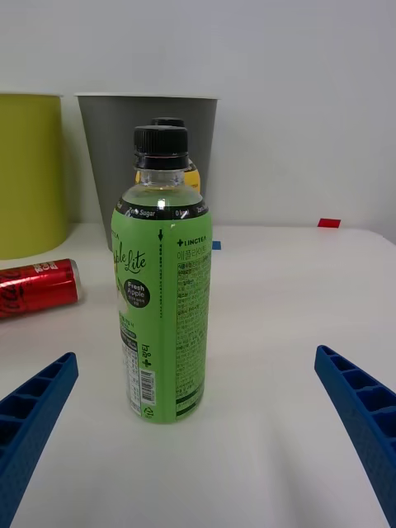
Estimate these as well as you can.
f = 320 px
To fit around the bottle @ x=161, y=237, the fingers should spread 0.058 metres.
Straight-line distance, the red can @ x=45, y=285 to the gray bin @ x=109, y=127: 0.209 metres.
Between the bottle @ x=161, y=237 and the gray bin, the nearer to the camera turns out to be the bottle.
The red can is at a depth of 0.351 metres.
